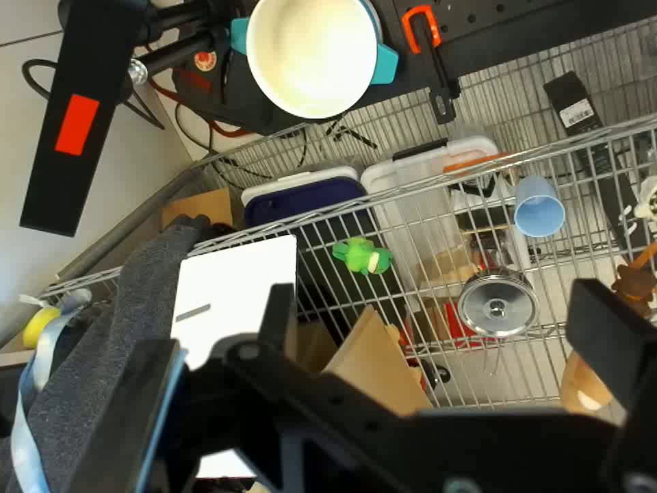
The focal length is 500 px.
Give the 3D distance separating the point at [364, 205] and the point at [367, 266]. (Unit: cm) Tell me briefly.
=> It comes to 8.0 centimetres.
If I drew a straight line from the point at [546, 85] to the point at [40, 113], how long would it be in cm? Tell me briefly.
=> Approximately 109.0 centimetres.
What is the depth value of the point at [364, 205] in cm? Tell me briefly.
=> That's 65.3 centimetres.
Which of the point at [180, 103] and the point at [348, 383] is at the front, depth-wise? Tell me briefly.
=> Should be the point at [348, 383].
